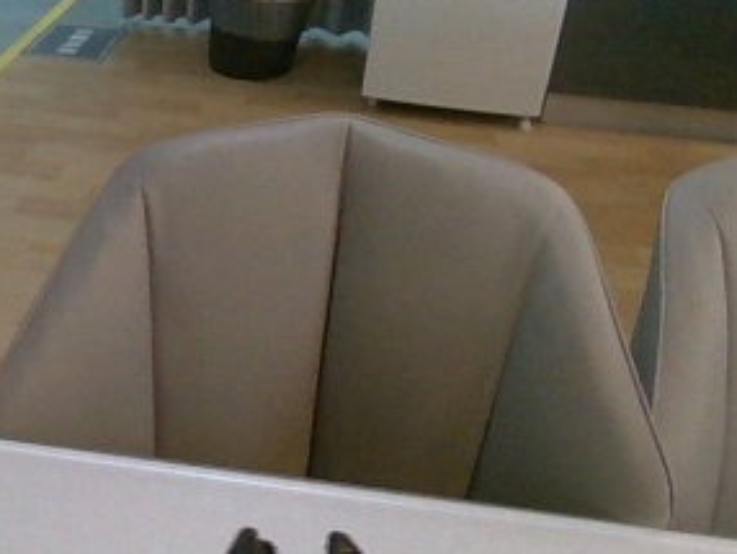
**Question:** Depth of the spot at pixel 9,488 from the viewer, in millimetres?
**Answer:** 633 mm.

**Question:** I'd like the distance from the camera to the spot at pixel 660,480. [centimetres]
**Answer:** 70.8 cm.

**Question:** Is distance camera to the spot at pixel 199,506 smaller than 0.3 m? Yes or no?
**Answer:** No.

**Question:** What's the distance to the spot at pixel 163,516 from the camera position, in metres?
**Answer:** 0.633 m.

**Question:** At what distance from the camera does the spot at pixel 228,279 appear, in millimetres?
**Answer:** 766 mm.

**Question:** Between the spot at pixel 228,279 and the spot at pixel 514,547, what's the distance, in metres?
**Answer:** 0.280 m.

